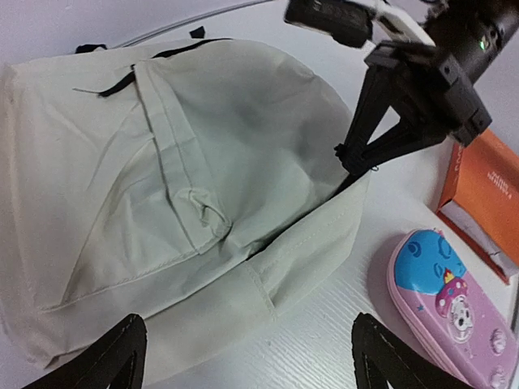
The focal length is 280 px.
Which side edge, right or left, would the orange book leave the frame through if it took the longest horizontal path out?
Left
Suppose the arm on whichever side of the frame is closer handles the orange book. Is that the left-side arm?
No
